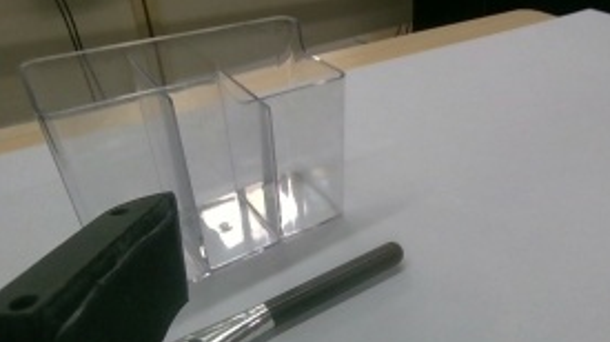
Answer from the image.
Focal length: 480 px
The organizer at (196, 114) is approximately 12.3cm in width.
